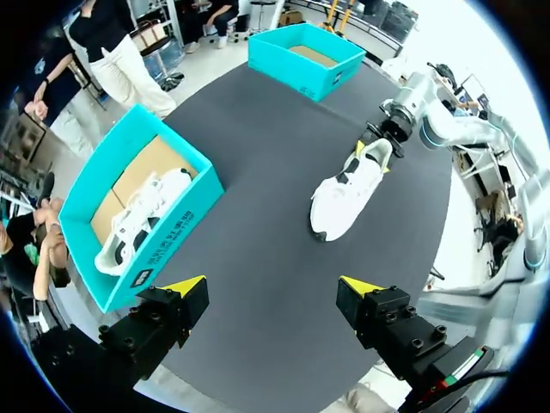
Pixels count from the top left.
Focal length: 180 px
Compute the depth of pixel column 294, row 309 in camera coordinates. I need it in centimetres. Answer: 36.5 centimetres.
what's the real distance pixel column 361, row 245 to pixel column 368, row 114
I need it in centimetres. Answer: 45.7 centimetres.
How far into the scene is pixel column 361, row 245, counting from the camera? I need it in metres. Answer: 0.412 metres.
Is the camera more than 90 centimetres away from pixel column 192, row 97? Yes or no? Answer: No.
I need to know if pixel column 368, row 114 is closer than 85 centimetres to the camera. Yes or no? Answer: Yes.
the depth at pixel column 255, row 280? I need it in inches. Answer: 14.6 inches.
